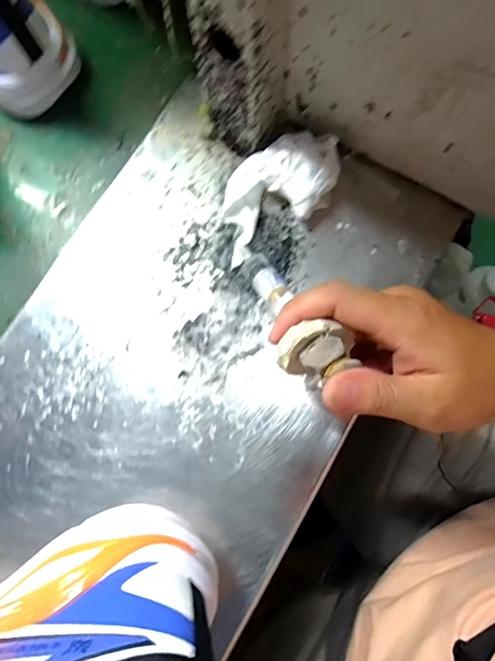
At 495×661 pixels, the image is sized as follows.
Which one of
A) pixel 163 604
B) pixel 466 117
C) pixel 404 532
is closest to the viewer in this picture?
pixel 163 604

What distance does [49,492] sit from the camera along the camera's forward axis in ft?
0.97

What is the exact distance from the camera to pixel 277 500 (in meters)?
0.29

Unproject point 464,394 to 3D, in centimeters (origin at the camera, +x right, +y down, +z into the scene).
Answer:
(10.7, 3.1, 22.6)

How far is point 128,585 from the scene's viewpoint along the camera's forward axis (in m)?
0.21

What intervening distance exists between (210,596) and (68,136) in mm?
354

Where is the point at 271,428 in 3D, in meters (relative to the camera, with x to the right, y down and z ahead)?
(0.016, 0.065, 0.301)

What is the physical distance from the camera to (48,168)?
370 millimetres

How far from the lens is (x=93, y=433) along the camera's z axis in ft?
0.99

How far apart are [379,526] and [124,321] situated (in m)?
0.33

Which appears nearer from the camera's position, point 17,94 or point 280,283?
point 280,283

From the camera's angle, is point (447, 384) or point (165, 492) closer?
point (447, 384)

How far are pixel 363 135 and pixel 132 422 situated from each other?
250 millimetres

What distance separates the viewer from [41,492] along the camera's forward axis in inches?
11.64

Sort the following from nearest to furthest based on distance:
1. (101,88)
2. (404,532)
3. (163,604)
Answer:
(163,604)
(101,88)
(404,532)

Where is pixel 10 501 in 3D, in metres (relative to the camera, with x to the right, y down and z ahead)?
(-0.152, 0.110, 0.294)

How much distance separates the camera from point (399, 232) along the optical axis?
32.9 centimetres

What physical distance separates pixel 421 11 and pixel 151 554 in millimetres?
295

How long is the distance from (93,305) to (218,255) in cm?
9.4

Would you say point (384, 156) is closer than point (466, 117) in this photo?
No

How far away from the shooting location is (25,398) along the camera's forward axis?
30.7 cm

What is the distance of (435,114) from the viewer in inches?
10.47

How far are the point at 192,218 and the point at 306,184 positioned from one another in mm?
85
